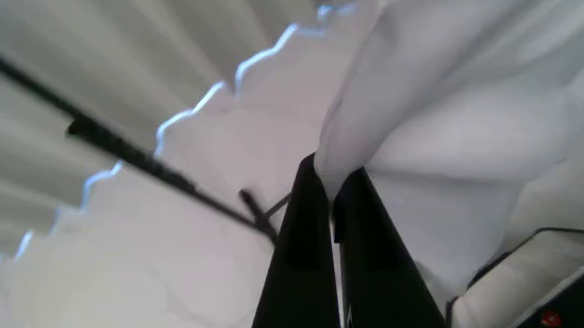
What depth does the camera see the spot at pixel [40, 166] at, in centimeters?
Depth: 124.8 centimeters.

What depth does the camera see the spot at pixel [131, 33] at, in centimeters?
Depth: 107.4 centimeters.

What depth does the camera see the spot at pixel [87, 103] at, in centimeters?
Depth: 114.0 centimeters.

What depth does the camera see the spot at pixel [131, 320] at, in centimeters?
Depth: 114.3 centimeters.

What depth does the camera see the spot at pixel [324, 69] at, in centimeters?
Depth: 130.7 centimeters.

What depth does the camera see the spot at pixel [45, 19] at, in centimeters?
Depth: 93.1 centimeters.

